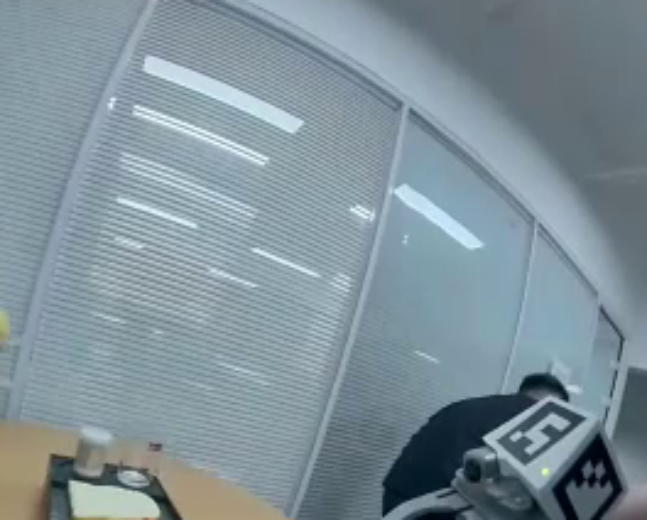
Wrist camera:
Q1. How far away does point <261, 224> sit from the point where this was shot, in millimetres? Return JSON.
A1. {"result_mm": 1316}

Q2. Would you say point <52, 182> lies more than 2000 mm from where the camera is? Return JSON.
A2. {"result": false}

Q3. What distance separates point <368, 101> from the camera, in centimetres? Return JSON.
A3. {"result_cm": 169.5}

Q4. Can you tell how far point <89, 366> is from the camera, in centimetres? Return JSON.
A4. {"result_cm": 93.1}

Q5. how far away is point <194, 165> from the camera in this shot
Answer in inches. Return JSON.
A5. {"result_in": 48.0}

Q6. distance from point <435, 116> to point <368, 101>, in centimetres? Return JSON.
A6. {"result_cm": 41.3}

